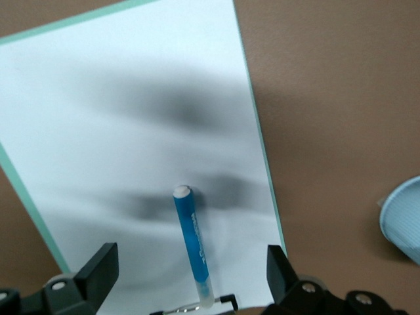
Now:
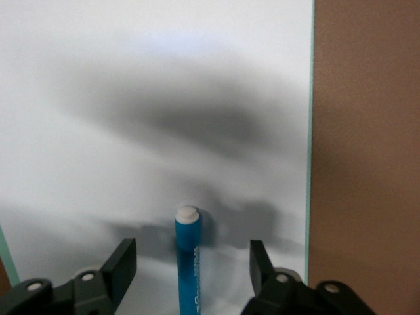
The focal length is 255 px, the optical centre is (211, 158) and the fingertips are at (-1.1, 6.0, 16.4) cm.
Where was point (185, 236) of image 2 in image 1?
[182, 207]
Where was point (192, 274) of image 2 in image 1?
[194, 234]
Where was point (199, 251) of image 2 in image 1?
[195, 216]
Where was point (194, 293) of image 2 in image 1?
[198, 248]
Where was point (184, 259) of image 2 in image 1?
[185, 223]
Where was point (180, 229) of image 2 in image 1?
[178, 202]
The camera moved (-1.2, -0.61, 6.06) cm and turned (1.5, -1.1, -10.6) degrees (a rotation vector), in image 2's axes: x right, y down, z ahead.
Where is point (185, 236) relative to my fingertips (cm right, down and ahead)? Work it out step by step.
Same point in image 1: (182, 207)
Lens distortion: small
Corrected for the turn = (182, 207) rotated by (-1.5, 1.1, 10.6) degrees = (178, 208)
Shift in y = 208 − 236 = -28 px
Pixels from centre = 208 − 158 = 50 px
Depth = (focal length × move down − pixels from centre × move ahead) ÷ shift = (255 × (-0.61) − 50 × 6.06) ÷ (-28) = (-155.55 − 303) ÷ (-28) = -458.55 ÷ (-28) = 16.4 cm
Right of the camera = (x − centre x) × depth ÷ focal length = (185 − 211) × 16.4 ÷ 255 = -1.7 cm
Down from the camera = (y − centre y) × depth ÷ focal length = (236 − 158) × 16.4 ÷ 255 = 5.0 cm
From the fingertips = (right, down, depth) − fingertips = (-1.7, 5.0, 16.4) − (-1.1, 6.0, 16.4) = (-0.6, -1.0, 0.0) cm
Between the fingers? yes
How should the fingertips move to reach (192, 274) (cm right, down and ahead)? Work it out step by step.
Same point in image 1: (194, 234)
Lens distortion: small
Corrected for the turn = (194, 234) rotated by (-1.5, 1.1, 10.6) degrees = (184, 237)
Shift in y = 237 − 274 = -37 px
Pixels from centre = 237 − 158 = 79 px
Depth = (focal length × move down − pixels from centre × move ahead) ÷ shift = (255 × (-0.61) − 79 × 6.06) ÷ (-37) = (-155.55 − 478.74) ÷ (-37) = -634.29 ÷ (-37) = 17.1 cm
Right of the camera = (x − centre x) × depth ÷ focal length = (192 − 211) × 17.1 ÷ 255 = -1.3 cm
Down from the camera = (y − centre y) × depth ÷ focal length = (274 − 158) × 17.1 ÷ 255 = 7.8 cm
From the fingertips = (right, down, depth) − fingertips = (-1.3, 7.8, 17.1) − (-1.1, 6.0, 16.4) = (-0.2, 1.8, 0.7) cm
Between the fingers? no
